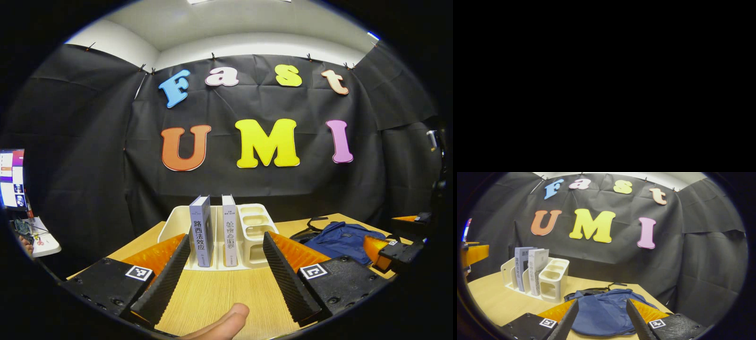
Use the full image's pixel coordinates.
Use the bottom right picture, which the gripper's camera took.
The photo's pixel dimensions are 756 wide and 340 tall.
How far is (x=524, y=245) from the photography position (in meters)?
0.694

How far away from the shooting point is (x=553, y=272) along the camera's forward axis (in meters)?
0.428

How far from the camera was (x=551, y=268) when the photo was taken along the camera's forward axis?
449mm

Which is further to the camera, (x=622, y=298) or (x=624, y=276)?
(x=624, y=276)

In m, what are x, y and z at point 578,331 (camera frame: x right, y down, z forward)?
(-0.080, 0.253, 0.197)

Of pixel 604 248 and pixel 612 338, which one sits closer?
pixel 612 338

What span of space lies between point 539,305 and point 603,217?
83.8cm

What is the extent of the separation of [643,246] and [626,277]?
334 millimetres

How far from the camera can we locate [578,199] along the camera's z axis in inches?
31.13

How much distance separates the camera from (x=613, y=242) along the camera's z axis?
2.617 feet

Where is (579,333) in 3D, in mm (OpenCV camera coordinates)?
(-82, 269, 202)

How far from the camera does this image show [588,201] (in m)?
0.794

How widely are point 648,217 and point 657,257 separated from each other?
415 mm

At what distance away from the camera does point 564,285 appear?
486mm

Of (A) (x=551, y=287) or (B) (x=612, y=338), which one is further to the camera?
(A) (x=551, y=287)

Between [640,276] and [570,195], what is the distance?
112.4cm

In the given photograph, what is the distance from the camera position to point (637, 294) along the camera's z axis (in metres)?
0.515
